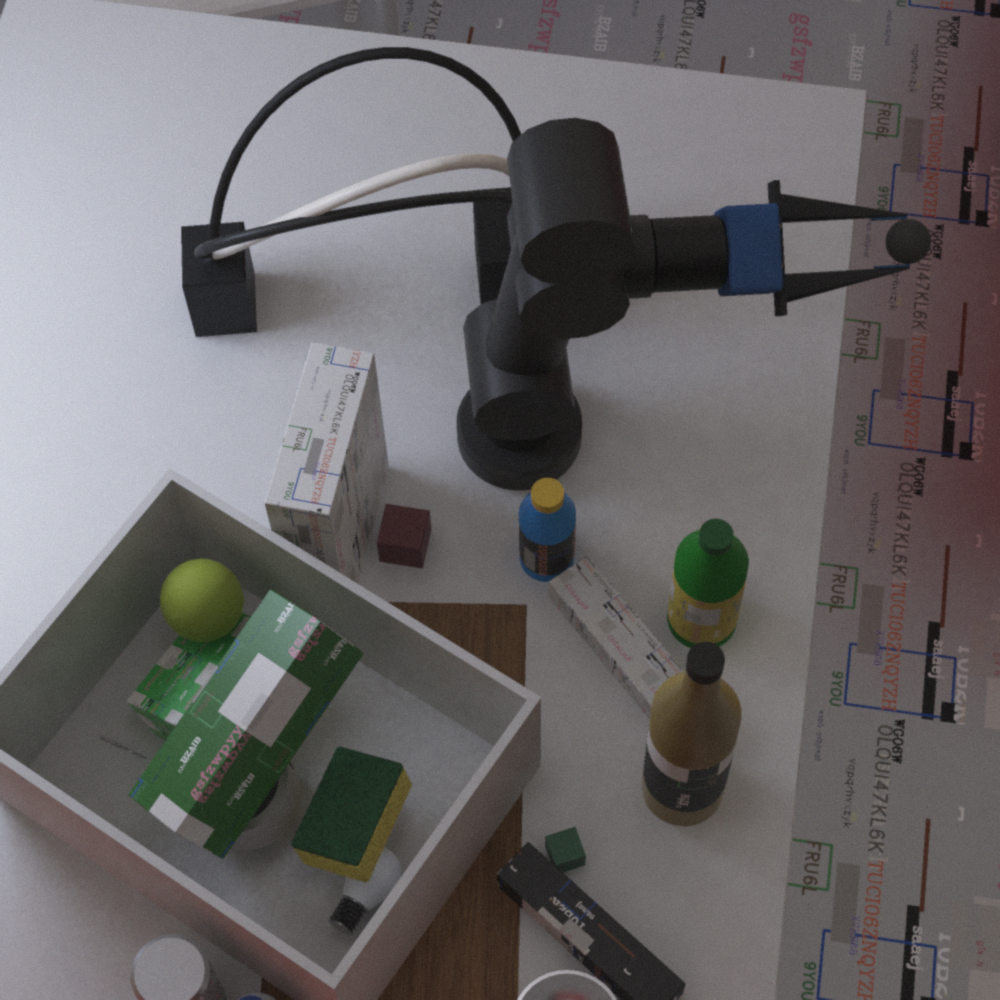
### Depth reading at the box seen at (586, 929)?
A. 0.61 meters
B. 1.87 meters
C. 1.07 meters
B. 1.87 meters

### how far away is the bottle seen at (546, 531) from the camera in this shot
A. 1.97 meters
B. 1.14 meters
A. 1.97 meters

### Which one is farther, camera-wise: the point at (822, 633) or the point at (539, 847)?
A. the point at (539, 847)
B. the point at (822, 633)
B. the point at (822, 633)

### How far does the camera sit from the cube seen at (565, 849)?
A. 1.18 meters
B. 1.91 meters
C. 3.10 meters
B. 1.91 meters

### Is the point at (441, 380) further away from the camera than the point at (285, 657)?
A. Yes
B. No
A. Yes

